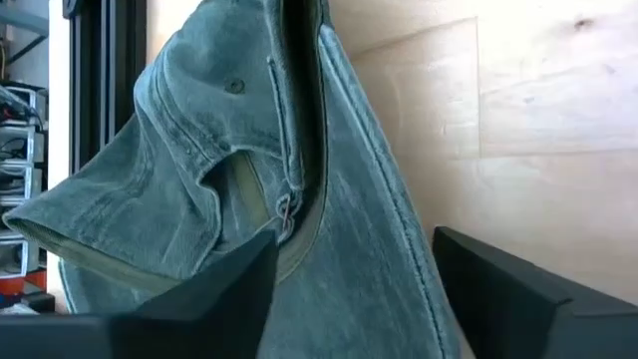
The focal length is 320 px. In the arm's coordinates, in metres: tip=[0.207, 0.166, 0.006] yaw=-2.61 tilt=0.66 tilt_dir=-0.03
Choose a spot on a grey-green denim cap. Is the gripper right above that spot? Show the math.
Grey-green denim cap: pixel (329, 199)
Going straight down, the gripper lands at: (351, 239)
Gap right in the image ≈ -0.006 m
Gap up in the image ≈ 0.013 m
Image right, in the arm's axes = (cos(yaw), sin(yaw)) = (cos(-2.61), sin(-2.61)) = (-0.862, -0.507)
Image up, in the arm's axes = (-sin(yaw), cos(yaw)) = (0.507, -0.862)
Move = gap right * image right + gap up * image up = -0.006 * (-0.862, -0.507) + 0.013 * (0.507, -0.862) = (0.012, -0.008) m
New position = tip + move = (0.207, 0.166) + (0.012, -0.008) = (0.219, 0.158) m
Distance to move = sqrt(0.012^2 + (-0.008)^2) = 0.014 m
Lined up (within 0.02 m)? 0.014 < 0.02, so yes
